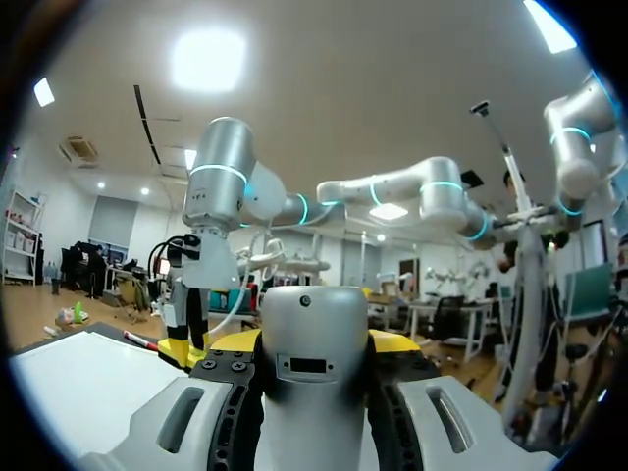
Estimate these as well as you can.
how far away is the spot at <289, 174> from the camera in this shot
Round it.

3.1 metres.

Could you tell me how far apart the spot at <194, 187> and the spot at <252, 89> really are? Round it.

1.9 metres.

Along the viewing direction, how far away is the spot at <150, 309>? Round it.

3.1 metres.

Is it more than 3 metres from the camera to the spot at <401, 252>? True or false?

True.

